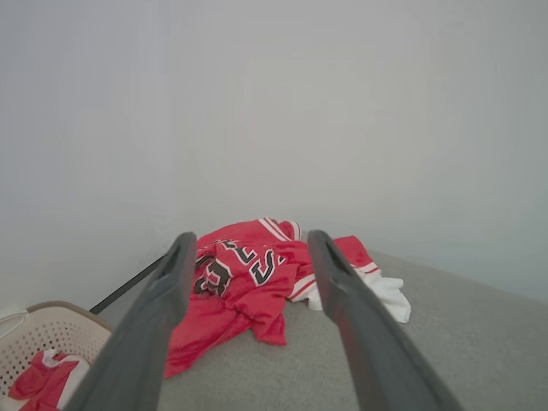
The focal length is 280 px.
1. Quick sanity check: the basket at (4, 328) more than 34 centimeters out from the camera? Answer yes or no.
Yes
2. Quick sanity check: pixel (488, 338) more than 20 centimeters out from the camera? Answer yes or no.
Yes
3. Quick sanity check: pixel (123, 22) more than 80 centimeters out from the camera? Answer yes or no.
No
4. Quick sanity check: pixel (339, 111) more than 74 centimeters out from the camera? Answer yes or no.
No
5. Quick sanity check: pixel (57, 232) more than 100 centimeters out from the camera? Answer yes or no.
No
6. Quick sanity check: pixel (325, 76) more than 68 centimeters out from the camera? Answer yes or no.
No
